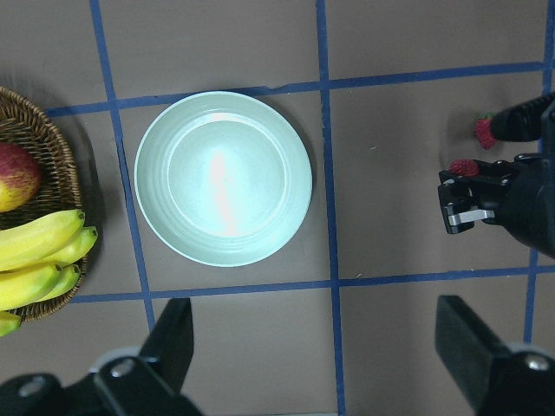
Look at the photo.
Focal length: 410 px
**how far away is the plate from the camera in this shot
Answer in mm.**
That's 464 millimeters.

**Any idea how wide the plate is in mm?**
That'd be about 196 millimeters.

